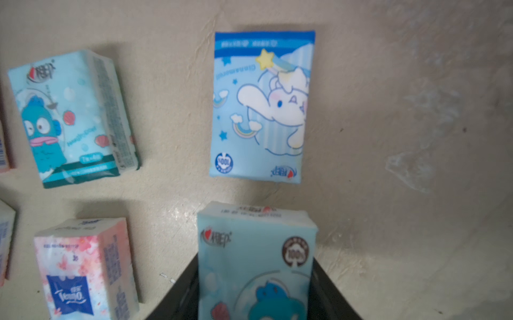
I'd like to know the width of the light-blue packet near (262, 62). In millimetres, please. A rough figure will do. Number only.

50

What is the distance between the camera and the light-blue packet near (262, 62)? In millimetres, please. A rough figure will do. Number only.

91

